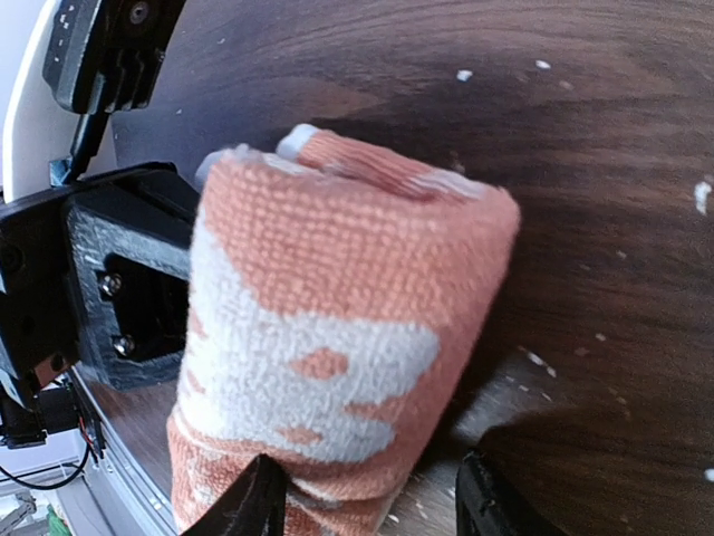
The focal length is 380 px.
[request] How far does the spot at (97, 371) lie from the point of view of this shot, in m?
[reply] 0.103 m
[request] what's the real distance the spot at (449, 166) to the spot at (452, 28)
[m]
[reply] 0.041 m
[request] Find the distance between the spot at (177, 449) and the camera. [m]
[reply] 0.089 m
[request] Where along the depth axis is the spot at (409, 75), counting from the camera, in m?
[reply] 0.099 m
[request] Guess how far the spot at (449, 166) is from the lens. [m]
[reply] 0.095 m
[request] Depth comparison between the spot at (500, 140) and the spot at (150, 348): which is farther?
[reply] The spot at (150, 348)
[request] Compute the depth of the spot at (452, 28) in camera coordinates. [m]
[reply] 0.090 m
